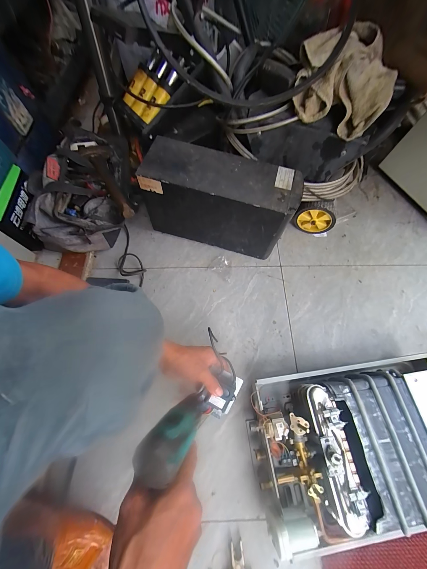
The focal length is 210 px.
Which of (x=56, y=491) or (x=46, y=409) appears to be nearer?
(x=46, y=409)

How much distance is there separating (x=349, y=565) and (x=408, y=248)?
0.82 meters

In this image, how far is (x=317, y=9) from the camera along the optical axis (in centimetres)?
57.6

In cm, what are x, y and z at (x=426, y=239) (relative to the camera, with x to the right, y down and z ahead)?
(72.1, -15.2, 72.1)

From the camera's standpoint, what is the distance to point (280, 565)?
430 mm

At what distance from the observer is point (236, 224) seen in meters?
0.56

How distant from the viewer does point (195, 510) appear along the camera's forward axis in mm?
244

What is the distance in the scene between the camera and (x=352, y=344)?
0.59m

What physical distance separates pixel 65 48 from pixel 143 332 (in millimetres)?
1342

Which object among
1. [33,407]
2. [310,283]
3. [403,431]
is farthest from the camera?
[310,283]

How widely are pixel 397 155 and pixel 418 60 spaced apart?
17.05 inches

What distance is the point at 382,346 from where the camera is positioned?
586 millimetres

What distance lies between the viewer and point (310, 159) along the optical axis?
0.53 metres

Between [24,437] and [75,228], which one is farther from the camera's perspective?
[75,228]

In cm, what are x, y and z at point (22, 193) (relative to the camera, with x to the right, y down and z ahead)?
(-54.8, -26.2, 61.4)

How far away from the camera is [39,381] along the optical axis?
175mm

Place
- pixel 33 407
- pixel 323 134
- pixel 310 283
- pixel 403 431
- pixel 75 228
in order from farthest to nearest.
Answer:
pixel 310 283 > pixel 75 228 > pixel 323 134 > pixel 403 431 > pixel 33 407

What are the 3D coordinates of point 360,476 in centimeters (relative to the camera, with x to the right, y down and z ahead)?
(27.5, 35.9, 39.9)

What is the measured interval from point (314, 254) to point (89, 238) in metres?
0.69

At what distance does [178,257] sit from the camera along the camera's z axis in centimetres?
69.5

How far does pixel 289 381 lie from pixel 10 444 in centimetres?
52.9

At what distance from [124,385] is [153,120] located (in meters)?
0.66
